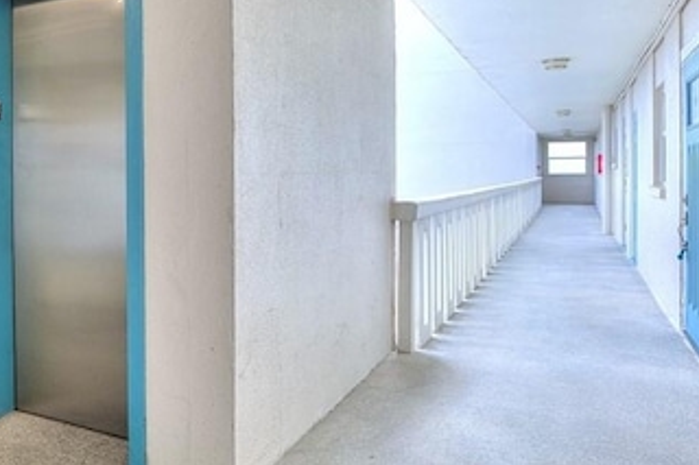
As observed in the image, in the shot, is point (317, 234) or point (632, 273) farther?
point (632, 273)

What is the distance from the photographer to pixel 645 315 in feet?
19.3

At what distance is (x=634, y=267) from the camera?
8.51 m

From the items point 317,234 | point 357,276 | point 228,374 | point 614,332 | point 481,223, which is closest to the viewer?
point 228,374

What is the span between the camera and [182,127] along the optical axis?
2305 mm

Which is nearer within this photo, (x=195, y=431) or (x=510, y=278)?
(x=195, y=431)

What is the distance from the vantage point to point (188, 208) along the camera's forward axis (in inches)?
91.5

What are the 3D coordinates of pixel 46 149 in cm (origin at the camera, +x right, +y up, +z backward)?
(-151, 41, -290)

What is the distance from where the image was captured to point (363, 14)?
3.77 metres

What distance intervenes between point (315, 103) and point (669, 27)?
168 inches

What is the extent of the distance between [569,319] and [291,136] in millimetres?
3621

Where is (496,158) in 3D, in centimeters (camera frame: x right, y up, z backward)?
(261, 143, -1247)

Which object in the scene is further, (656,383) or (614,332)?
(614,332)

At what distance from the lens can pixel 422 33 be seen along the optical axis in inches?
268

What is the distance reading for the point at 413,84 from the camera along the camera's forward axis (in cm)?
975

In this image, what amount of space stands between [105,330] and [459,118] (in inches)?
341

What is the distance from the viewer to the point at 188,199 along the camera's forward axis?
7.61 ft

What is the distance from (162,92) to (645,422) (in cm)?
276

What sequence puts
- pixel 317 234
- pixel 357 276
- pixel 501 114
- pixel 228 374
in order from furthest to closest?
pixel 501 114, pixel 357 276, pixel 317 234, pixel 228 374

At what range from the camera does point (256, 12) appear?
2.40 m

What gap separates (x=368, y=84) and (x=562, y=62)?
15.9 feet

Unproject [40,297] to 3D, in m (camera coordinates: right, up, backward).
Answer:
(-1.56, -0.34, -2.98)

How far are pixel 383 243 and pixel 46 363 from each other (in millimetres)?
2140
